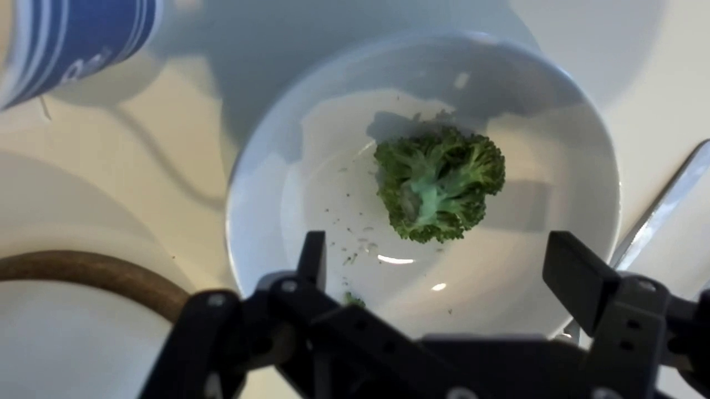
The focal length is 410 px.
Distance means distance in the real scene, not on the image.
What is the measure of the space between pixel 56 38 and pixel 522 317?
23.3 cm

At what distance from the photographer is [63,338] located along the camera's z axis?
175mm

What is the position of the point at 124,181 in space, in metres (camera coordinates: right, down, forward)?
(-0.127, -0.010, 0.221)

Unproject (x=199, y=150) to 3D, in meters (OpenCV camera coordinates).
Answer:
(-0.084, -0.027, 0.216)

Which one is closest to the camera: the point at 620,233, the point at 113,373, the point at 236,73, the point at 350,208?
the point at 113,373

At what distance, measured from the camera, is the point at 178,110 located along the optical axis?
0.682ft

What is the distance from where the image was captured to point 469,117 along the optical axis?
208 mm

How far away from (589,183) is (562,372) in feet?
0.434

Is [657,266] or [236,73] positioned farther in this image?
[657,266]

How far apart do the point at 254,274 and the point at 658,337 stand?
0.153 meters

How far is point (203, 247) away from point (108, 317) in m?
0.060

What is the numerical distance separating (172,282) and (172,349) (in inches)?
6.79

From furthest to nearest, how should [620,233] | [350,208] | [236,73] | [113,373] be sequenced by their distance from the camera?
1. [620,233]
2. [350,208]
3. [236,73]
4. [113,373]

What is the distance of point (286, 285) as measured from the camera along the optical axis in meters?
0.114

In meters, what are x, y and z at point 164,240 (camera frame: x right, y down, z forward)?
(-0.112, 0.023, 0.235)

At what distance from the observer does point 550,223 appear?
8.55 inches

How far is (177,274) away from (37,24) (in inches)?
6.92

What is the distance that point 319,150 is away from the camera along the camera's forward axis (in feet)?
0.681

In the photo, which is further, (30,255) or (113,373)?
(30,255)

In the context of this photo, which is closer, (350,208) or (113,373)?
(113,373)

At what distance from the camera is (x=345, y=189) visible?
223 mm

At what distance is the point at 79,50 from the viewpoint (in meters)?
0.119

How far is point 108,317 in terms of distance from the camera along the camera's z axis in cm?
19.7
